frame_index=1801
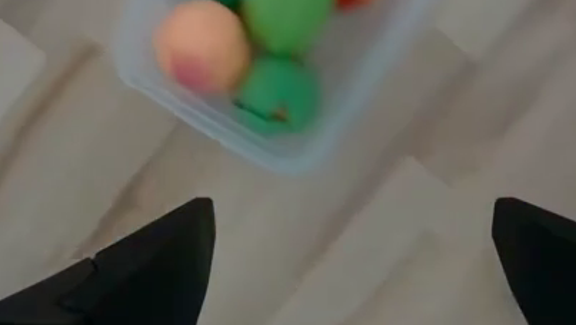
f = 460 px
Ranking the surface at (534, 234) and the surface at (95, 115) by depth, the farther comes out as the surface at (95, 115).
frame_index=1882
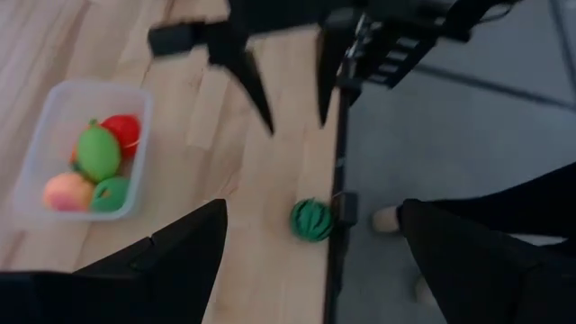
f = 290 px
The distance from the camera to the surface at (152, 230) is 40.8cm.
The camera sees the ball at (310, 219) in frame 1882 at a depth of 40.5cm.
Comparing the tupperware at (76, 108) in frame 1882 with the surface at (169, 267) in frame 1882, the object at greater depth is the tupperware at (76, 108) in frame 1882.
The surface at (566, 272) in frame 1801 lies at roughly 7.9cm from the camera.
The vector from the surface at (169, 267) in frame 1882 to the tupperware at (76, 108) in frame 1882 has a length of 43.9cm.
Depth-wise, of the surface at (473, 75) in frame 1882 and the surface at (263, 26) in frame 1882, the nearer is the surface at (263, 26) in frame 1882.
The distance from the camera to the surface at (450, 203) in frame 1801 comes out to 34.0cm.
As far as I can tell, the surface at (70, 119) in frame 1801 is 32.3cm from the camera.
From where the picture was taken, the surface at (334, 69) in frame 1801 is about 31.7cm away.
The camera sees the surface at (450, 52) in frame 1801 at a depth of 31.5cm.
